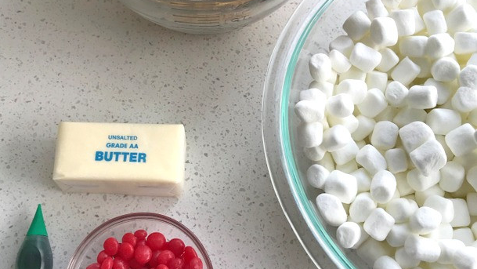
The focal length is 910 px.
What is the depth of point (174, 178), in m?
0.550
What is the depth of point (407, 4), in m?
0.564
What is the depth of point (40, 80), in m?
0.610
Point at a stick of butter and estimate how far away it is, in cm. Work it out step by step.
Pixel: (121, 158)
Edges: (55, 156), (183, 161)
Size in pixels = sqrt((183 - 55)^2 + (161 - 156)^2) = 128 px
Physical size: about 7.9 cm
Depth = focal length * physical size / size in pixels = 910 * 7.9 / 128 = 56.2 cm
